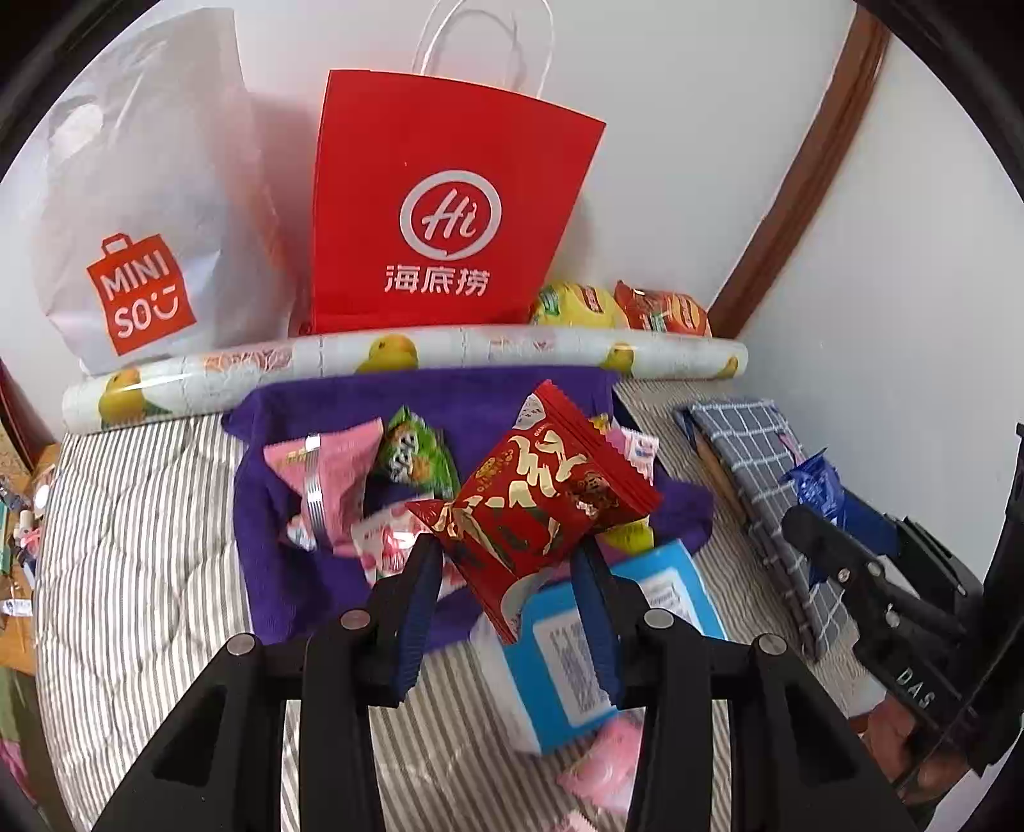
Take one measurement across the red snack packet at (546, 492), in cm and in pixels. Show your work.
Real size: about 5.9 cm
Edges: (461, 572), (604, 438)
Size in pixels = sqrt((604 - 461)^2 + (572 - 438)^2) = 196 px
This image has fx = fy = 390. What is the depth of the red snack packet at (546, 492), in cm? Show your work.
Distance = focal length * real size / size in pixels = 390 * 5.9 / 196 = 11.7 cm
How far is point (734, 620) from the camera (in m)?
0.30
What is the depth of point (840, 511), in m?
0.14
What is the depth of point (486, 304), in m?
0.37
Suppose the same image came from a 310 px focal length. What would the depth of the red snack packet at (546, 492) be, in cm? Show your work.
Distance = focal length * real size / size in pixels = 310 * 5.9 / 196 = 9.3 cm
